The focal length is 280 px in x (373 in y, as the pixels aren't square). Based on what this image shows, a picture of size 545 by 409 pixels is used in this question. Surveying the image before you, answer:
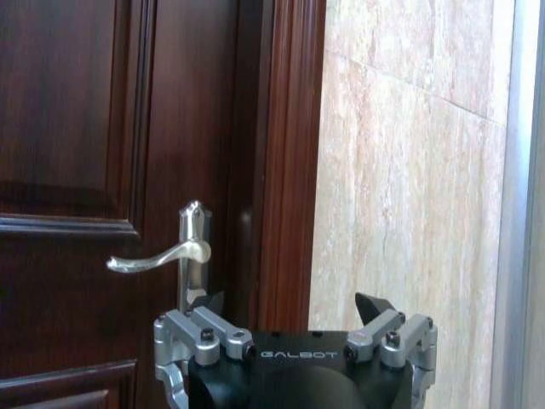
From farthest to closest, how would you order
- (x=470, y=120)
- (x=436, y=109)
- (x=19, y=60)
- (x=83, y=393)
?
(x=470, y=120) > (x=436, y=109) > (x=83, y=393) > (x=19, y=60)

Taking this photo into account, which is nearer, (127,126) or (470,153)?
(127,126)

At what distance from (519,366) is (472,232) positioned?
22.1cm

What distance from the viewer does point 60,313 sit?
0.316 m

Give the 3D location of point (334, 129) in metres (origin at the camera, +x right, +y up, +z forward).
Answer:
(0.075, 0.076, 0.365)

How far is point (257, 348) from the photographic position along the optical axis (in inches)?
4.78

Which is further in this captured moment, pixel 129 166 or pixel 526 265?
pixel 526 265

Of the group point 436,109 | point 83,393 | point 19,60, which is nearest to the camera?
point 19,60

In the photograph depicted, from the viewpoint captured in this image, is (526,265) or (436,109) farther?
(526,265)

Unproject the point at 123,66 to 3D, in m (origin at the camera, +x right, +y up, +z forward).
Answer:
(-0.187, 0.127, 0.333)

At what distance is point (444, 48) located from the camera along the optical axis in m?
0.464

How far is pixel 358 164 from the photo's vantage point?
1.264ft

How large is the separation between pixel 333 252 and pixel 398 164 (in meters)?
0.154

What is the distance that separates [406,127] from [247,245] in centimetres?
28.2

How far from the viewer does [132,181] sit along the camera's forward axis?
0.341m

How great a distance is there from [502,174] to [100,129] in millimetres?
710

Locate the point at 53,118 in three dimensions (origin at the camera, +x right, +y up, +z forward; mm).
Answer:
(-251, 73, 306)

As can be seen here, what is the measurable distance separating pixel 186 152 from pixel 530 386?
691mm

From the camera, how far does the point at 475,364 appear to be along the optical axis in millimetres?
533

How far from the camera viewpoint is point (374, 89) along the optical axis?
1.291 feet

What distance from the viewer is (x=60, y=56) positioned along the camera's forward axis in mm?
307

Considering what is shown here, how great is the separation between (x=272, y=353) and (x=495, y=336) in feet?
2.088

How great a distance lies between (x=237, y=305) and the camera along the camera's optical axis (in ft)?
1.162
